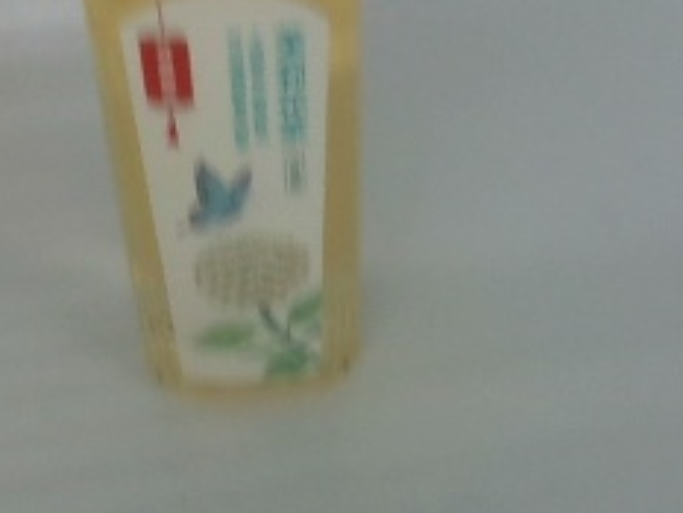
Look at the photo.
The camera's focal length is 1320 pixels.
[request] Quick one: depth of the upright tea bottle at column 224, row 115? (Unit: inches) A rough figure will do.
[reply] 11
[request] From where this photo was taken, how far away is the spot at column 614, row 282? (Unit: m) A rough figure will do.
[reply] 0.39
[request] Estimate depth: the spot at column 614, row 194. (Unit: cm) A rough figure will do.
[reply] 42
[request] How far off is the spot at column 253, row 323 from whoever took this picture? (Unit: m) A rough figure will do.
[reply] 0.33
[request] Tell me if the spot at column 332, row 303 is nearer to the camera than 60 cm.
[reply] yep
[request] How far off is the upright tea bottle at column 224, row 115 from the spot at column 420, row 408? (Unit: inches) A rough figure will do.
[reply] 4
